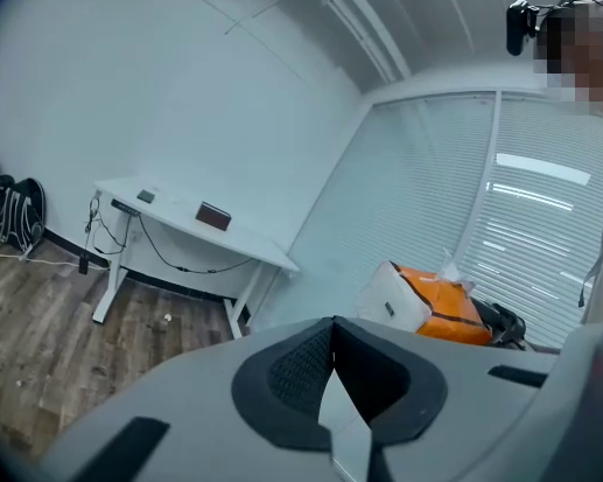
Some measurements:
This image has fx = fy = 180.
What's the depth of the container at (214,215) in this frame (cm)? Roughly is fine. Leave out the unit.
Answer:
114
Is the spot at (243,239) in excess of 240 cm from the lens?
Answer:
No.
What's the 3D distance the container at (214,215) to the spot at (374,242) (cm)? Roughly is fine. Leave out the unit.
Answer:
105
